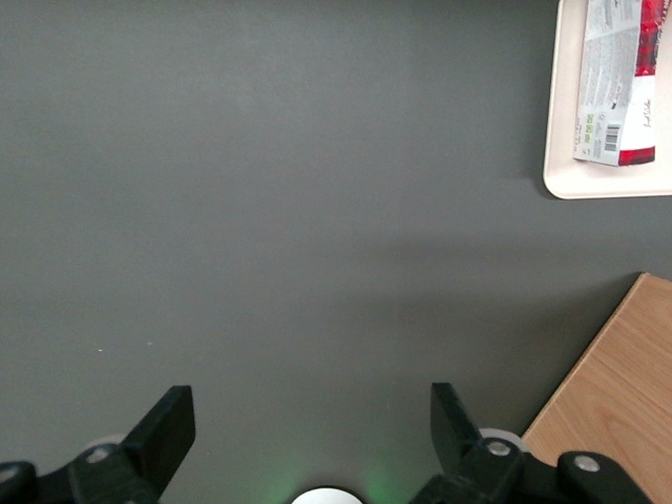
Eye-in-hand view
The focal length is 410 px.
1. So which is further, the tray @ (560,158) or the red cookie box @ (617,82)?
the tray
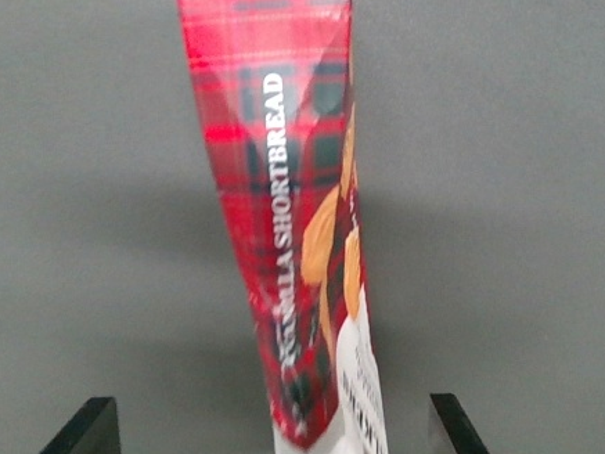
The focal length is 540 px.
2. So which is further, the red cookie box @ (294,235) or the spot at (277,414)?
the spot at (277,414)
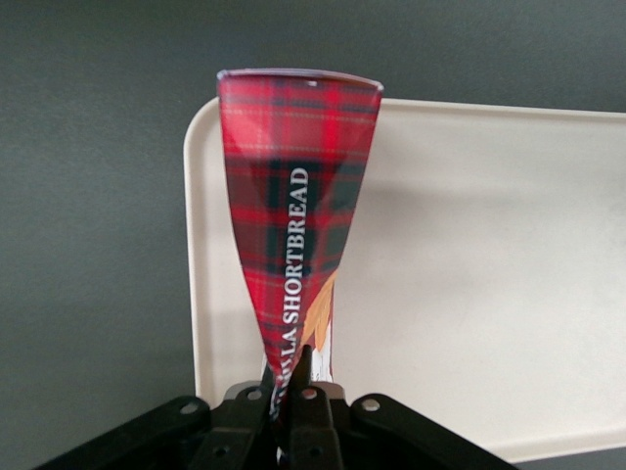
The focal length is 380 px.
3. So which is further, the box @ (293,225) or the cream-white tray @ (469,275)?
the cream-white tray
